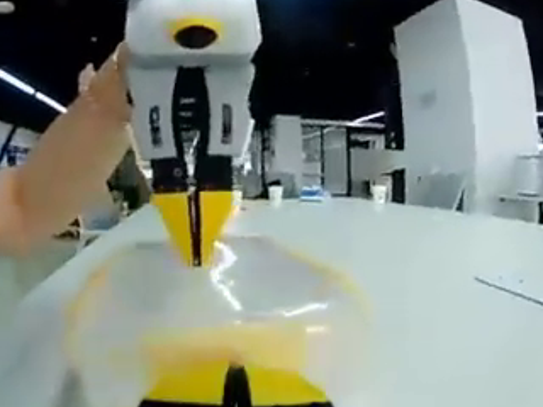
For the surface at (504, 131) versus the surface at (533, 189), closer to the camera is the surface at (533, 189).
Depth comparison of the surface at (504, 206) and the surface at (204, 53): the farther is the surface at (504, 206).
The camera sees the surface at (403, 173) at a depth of 12.5 feet.
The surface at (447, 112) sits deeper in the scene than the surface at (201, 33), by 9.2 feet.
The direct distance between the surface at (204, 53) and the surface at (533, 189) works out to 9.1 feet.
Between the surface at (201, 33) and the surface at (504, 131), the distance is 11.2 feet.
